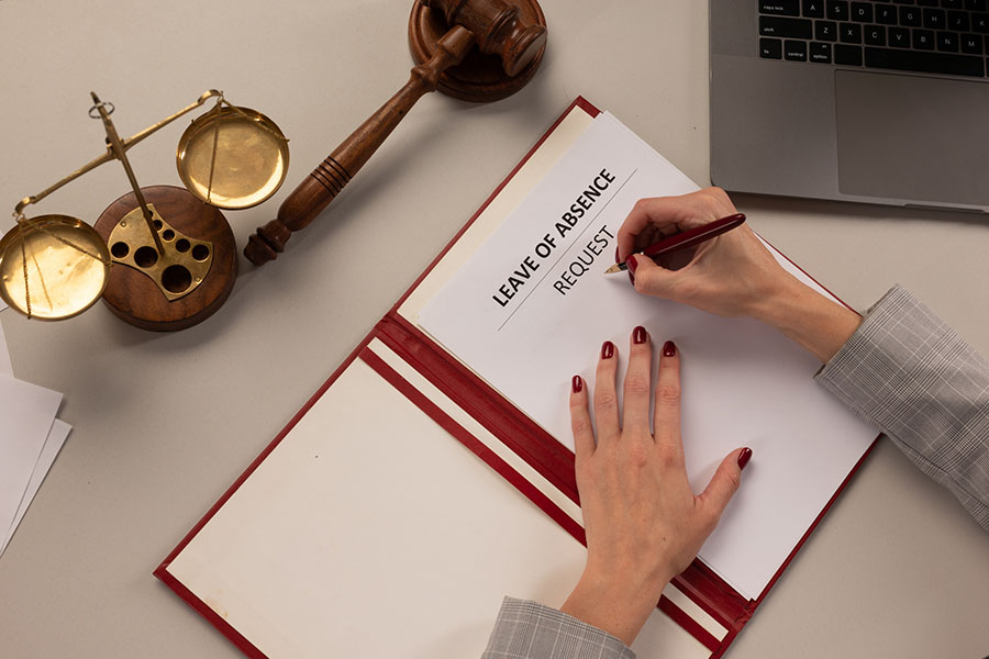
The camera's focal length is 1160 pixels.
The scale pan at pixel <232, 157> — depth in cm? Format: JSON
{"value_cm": 77.1}

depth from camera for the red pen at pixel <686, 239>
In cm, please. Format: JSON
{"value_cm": 81.2}

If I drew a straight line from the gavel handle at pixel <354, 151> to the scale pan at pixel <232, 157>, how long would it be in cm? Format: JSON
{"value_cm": 9.8}

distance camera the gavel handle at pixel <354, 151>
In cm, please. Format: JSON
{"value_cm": 83.4}

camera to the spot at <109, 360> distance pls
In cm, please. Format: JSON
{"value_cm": 84.8}

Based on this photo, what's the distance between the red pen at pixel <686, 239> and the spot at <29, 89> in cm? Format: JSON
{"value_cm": 50.0}

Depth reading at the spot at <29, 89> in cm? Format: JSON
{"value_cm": 86.5}

